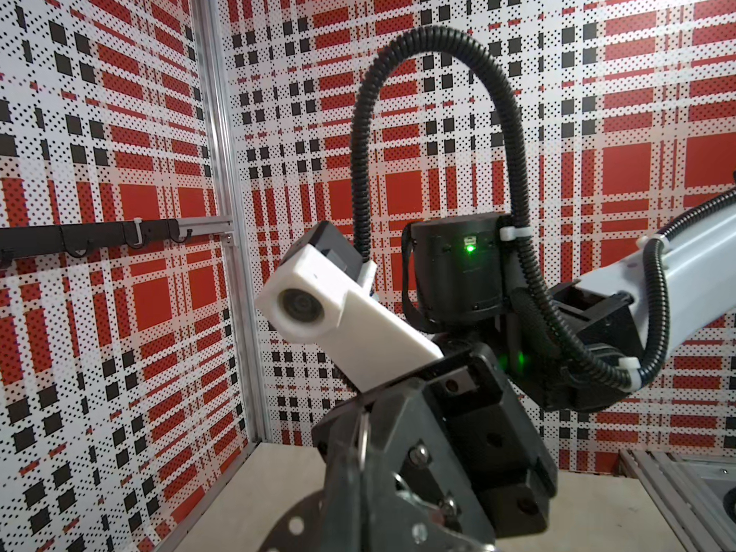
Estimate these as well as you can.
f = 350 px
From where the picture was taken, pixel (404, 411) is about fourteen centimetres away.
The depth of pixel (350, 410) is seventeen centimetres.
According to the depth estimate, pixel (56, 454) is forty-four centimetres from the camera.
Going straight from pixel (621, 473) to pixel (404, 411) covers seventy-four centimetres.
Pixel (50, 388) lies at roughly forty-three centimetres from the camera.
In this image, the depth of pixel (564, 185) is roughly sixty centimetres.
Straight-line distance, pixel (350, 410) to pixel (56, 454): forty-nine centimetres.
